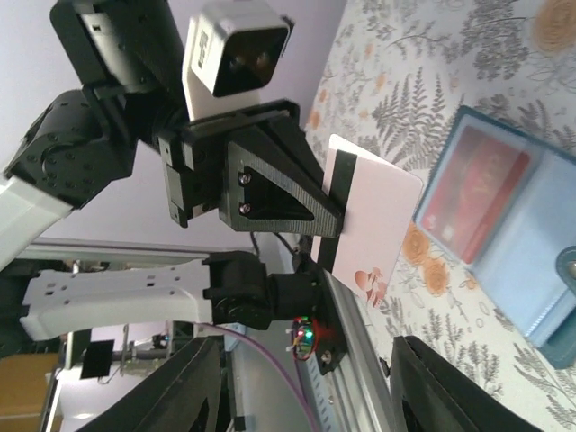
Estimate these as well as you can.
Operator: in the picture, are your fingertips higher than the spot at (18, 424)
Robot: Yes.
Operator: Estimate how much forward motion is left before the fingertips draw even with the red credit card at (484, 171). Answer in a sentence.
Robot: Along where the gripper points, the separation between its tips and the red credit card at (484, 171) is 18.3 centimetres.
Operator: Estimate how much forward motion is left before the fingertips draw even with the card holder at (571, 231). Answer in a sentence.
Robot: Along where the gripper points, the separation between its tips and the card holder at (571, 231) is 11.6 centimetres.
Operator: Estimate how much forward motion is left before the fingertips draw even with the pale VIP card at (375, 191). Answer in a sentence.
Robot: Along where the gripper points, the separation between its tips and the pale VIP card at (375, 191) is 10.3 centimetres.
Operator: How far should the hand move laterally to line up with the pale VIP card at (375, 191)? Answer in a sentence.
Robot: The TCP must translate sideways to align with the pale VIP card at (375, 191), by 3.1 centimetres to the right.
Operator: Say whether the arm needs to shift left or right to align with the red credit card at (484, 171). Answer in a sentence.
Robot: With the gripper as reference, the red credit card at (484, 171) sits to the right.
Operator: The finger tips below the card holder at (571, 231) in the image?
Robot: Yes.
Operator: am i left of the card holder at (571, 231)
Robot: Yes
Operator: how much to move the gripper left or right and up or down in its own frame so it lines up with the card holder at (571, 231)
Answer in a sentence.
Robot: The in-plane displacement from the gripper axis to the card holder at (571, 231) amounts to 14.0 centimetres to the right and 2.3 centimetres down.
